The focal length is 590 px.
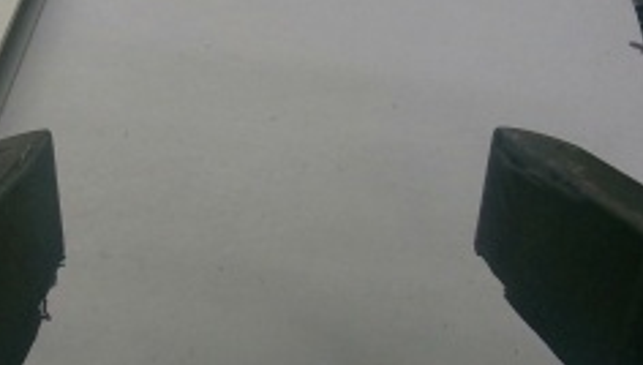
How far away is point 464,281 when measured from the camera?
144 millimetres

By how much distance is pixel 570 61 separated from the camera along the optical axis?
188mm

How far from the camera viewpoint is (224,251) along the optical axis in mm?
136

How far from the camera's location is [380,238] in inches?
5.74

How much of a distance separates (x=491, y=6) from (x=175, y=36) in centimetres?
9.9

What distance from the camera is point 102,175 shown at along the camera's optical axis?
13.9 cm

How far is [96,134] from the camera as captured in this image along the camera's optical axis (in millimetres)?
144

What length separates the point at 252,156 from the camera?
150 millimetres

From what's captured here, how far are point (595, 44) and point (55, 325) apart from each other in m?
0.173

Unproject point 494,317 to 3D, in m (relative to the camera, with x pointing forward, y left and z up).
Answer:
(0.142, -0.038, -0.030)

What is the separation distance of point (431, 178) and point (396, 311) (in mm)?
38

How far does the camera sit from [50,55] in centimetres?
15.3

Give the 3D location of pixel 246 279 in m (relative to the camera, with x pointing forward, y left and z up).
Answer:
(0.134, 0.017, -0.022)

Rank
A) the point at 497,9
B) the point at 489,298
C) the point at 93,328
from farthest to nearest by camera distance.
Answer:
the point at 497,9 > the point at 489,298 > the point at 93,328

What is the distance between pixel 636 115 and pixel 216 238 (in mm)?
124

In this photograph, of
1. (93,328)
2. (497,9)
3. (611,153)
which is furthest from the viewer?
(497,9)

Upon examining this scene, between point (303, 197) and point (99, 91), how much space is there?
6.1 centimetres

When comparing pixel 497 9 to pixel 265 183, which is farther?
pixel 497 9

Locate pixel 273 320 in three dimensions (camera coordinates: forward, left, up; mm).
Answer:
(131, 11, -30)

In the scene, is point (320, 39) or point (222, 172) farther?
point (320, 39)

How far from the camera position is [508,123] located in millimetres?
171

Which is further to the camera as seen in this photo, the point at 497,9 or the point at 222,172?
the point at 497,9

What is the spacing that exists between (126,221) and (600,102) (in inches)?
5.37
